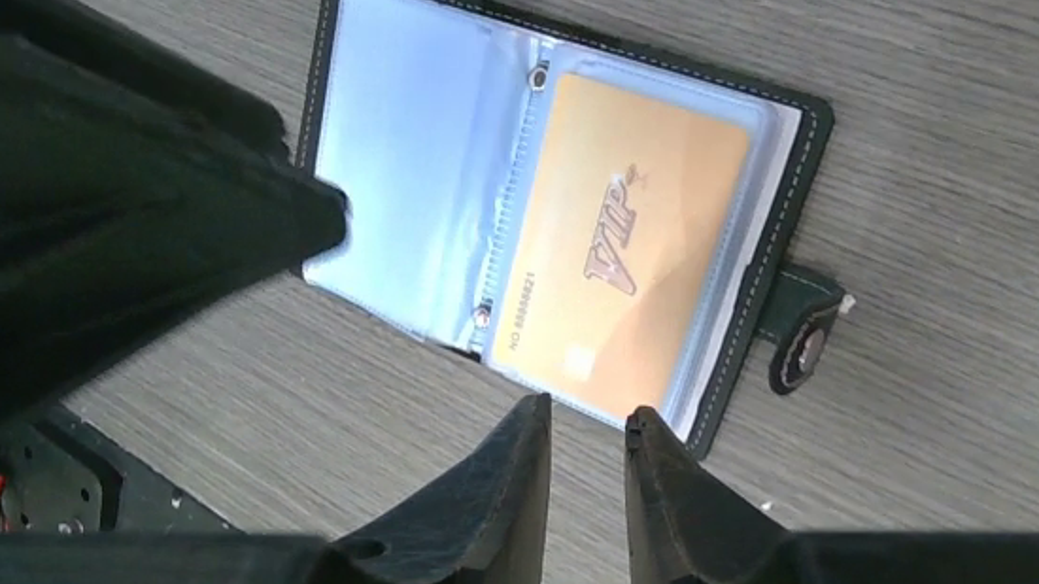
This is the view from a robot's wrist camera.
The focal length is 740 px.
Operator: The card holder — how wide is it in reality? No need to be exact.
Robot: Close to 10 cm.
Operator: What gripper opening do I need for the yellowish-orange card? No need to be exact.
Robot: Probably around 5 cm.
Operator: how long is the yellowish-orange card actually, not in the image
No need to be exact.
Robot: Around 8 cm, longest side.
